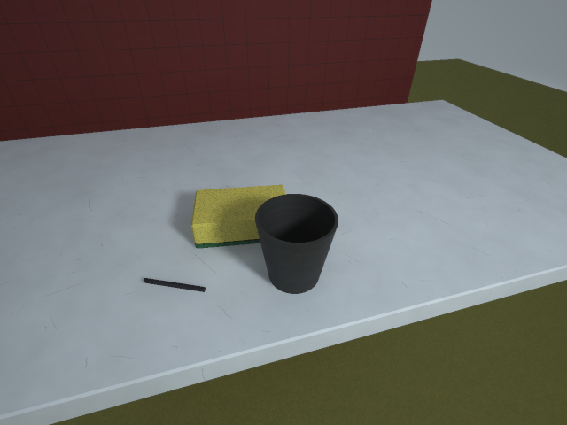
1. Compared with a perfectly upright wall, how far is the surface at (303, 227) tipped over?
~9 degrees.
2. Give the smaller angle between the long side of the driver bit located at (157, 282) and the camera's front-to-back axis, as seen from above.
~81 degrees.
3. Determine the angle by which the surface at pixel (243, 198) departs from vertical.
~90 degrees.
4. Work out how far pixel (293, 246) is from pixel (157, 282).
~15.3 cm.
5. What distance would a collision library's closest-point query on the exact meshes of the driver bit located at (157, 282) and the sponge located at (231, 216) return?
~5.3 cm.
